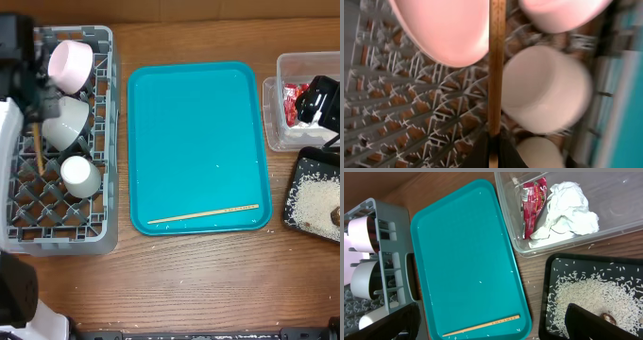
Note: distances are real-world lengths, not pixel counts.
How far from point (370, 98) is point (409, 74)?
92 mm

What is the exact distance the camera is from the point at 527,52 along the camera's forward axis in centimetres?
19.6

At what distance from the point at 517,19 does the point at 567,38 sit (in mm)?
93

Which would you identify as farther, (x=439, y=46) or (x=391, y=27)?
(x=391, y=27)

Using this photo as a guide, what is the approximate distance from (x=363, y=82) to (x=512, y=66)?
305 millimetres

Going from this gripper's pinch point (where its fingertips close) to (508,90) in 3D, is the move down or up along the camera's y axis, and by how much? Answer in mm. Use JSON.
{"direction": "up", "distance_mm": 26}

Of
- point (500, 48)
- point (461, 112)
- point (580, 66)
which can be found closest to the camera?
point (500, 48)

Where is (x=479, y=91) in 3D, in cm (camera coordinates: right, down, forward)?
(-2.6, 1.3, 28.1)

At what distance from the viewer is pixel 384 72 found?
0.984 ft

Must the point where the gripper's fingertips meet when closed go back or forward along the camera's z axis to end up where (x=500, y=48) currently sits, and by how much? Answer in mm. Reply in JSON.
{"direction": "back", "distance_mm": 27}

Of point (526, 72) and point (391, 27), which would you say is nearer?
point (526, 72)

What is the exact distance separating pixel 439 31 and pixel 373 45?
0.707ft

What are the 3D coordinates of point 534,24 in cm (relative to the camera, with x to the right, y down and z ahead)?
(7.0, -10.4, 26.4)

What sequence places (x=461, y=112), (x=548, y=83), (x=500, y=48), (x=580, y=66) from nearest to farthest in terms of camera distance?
(x=500, y=48)
(x=548, y=83)
(x=580, y=66)
(x=461, y=112)

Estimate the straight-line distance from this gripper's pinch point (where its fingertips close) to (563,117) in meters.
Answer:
0.10

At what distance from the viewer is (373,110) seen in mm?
297

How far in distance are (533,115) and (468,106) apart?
15.0 cm

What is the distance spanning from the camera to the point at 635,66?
167 millimetres

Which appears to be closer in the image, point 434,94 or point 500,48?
point 500,48

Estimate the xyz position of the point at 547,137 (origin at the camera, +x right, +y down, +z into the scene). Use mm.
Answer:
(97, 96, 275)

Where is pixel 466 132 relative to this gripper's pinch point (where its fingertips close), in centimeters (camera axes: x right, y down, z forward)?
(-5.0, 5.7, 19.2)

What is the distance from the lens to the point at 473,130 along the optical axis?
28.5cm

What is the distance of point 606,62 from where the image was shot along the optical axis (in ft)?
0.66

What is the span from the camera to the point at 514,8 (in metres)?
0.28

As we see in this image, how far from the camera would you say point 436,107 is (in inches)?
11.51

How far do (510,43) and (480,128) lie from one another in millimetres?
166

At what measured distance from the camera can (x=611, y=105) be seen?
0.579 feet
